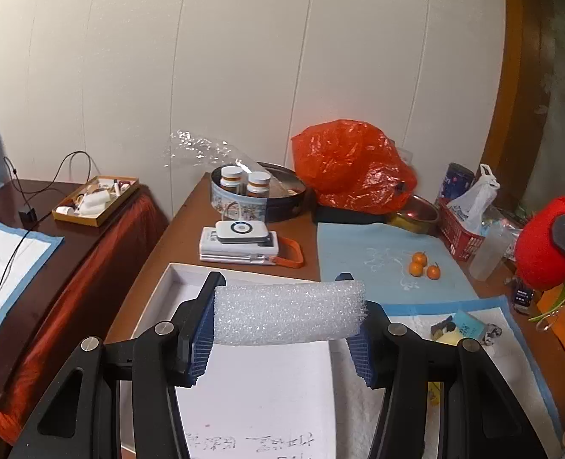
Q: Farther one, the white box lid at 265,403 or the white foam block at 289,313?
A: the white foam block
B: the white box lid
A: B: the white box lid
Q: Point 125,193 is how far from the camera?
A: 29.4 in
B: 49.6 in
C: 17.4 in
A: A: 29.4 in
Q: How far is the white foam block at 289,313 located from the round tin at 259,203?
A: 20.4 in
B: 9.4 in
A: A: 20.4 in
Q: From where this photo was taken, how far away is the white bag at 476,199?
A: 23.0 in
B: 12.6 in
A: A: 23.0 in
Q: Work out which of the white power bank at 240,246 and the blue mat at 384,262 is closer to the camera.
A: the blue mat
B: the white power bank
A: B: the white power bank
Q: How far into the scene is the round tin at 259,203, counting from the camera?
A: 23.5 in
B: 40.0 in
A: A: 23.5 in
